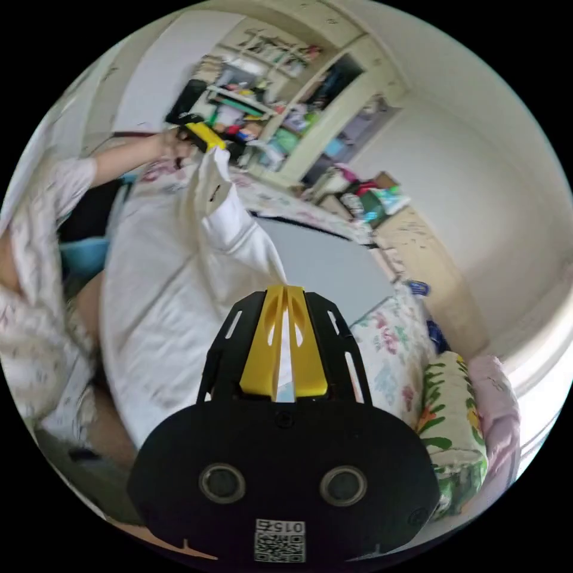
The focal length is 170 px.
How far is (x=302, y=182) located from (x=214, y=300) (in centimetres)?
710.0

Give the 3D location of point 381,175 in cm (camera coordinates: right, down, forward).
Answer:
(317.9, -383.5, 427.7)

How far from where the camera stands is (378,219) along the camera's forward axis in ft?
14.57

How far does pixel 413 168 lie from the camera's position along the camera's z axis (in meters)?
3.54

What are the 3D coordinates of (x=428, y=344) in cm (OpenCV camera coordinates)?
(295.5, 110.7, 262.2)

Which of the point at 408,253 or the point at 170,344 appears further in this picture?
the point at 408,253

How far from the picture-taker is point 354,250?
2.39 m

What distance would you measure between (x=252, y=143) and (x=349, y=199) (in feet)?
10.37

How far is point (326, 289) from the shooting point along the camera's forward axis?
1.29m

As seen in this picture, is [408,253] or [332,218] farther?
[408,253]

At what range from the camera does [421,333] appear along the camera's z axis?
2.56m

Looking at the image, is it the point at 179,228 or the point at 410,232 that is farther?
the point at 410,232

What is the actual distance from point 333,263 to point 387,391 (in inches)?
50.57

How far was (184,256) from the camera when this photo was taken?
71.0cm

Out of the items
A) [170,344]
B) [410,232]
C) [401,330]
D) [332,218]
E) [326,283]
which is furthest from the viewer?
[410,232]

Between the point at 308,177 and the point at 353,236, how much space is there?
4611mm

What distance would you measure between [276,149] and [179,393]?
21.040ft

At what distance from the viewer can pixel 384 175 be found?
421.0cm

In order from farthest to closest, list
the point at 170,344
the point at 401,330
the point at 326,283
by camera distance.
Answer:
the point at 401,330
the point at 326,283
the point at 170,344

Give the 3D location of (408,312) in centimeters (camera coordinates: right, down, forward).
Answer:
(225.7, 40.4, 260.3)

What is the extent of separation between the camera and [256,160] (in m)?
4.55

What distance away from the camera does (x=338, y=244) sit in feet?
6.85

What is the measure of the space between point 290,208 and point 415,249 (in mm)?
4194
